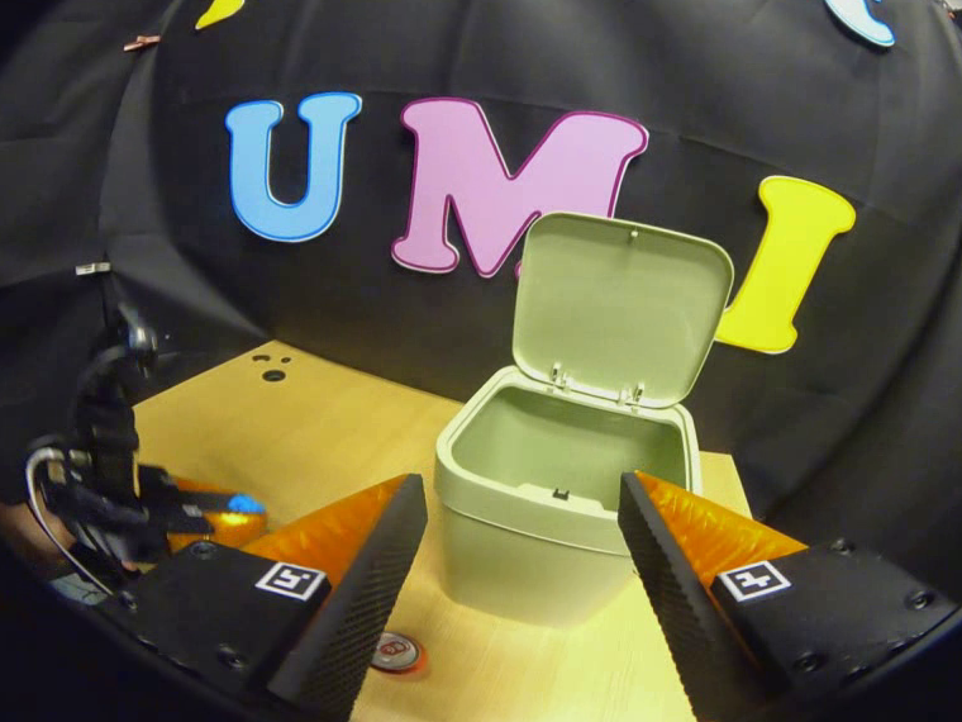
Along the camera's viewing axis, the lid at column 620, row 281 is 361 mm out.
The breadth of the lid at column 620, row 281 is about 194 mm.
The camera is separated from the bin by 435 mm.
